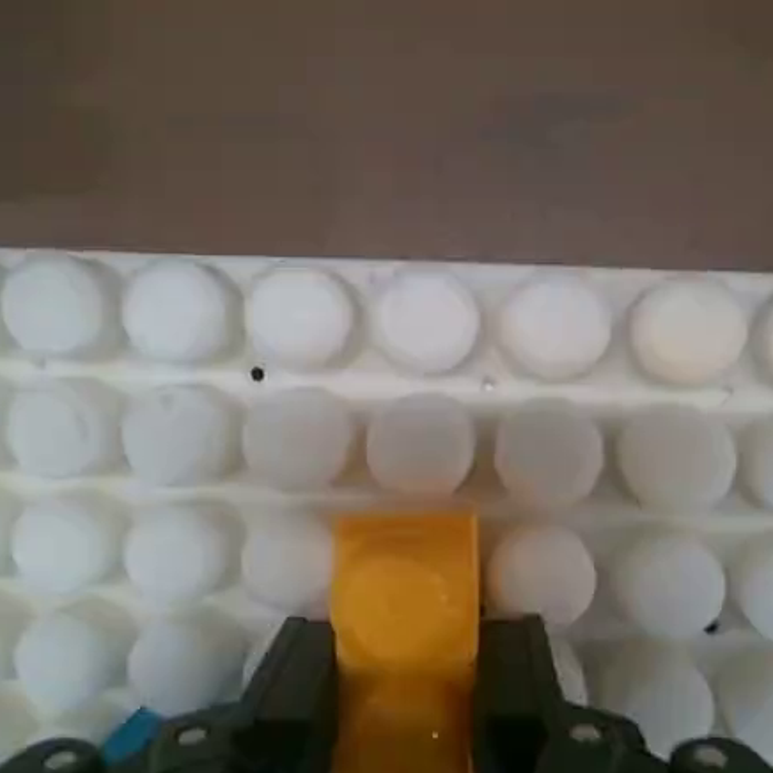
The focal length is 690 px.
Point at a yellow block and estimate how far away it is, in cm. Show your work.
Position in the image: (399, 674)
Opposite edges: (339, 673), (474, 673)
Size in pixels = 474 - 339 = 135 px
Physical size ≈ 2.5 cm
Distance = focal length · physical size / size in pixels = 690 · 2.5 / 135 = 12.8 cm
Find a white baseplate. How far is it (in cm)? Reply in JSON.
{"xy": [736, 460], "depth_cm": 16.6}
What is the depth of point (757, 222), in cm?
19.2
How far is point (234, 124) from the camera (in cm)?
20.1
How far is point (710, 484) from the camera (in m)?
0.164
